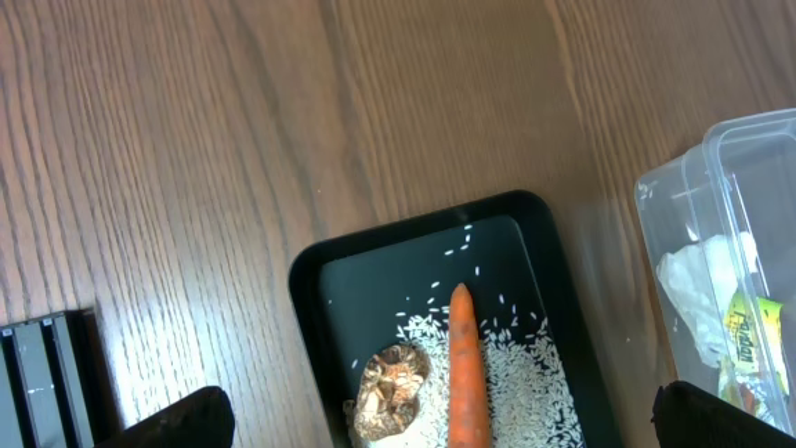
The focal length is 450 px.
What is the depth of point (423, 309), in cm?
33.1
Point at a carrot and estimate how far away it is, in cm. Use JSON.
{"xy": [467, 400], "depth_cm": 30.9}
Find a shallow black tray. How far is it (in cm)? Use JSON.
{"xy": [369, 268], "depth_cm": 32.5}
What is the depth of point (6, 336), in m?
0.259
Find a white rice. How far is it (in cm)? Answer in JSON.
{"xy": [535, 429], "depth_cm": 33.9}
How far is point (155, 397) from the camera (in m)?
0.287
